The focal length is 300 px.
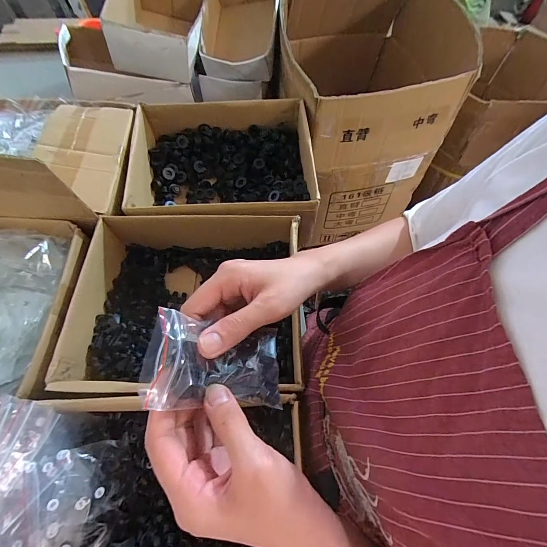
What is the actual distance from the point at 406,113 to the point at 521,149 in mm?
409

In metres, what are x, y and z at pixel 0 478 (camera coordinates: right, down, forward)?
(-0.269, 0.202, 0.297)

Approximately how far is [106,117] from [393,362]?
1.983 ft

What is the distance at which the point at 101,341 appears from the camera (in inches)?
17.11

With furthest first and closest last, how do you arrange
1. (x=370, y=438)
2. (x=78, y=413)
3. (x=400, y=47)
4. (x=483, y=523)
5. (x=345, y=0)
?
(x=400, y=47) → (x=345, y=0) → (x=78, y=413) → (x=370, y=438) → (x=483, y=523)

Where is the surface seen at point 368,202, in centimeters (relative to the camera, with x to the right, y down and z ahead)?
(24.3, -18.3, 77.4)

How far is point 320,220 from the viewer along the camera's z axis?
2.678ft

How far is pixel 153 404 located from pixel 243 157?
52.8cm

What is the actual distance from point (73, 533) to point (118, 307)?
27.6 centimetres

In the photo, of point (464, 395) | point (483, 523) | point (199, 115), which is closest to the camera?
point (483, 523)

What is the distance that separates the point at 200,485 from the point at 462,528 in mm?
147

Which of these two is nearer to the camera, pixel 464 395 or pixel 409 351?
pixel 464 395

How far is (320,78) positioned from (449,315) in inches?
41.72

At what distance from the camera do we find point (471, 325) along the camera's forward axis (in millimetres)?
191

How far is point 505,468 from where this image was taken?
153 millimetres

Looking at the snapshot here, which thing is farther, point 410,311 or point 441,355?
point 410,311

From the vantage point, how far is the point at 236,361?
24.5 cm

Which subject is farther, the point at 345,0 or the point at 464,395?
the point at 345,0

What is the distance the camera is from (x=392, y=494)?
7.42 inches

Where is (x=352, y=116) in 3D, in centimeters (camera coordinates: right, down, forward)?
(14.4, -28.6, 55.0)

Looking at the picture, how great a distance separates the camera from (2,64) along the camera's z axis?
2.629ft

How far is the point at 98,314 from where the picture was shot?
0.46 metres

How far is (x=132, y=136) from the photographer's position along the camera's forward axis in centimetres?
53.7
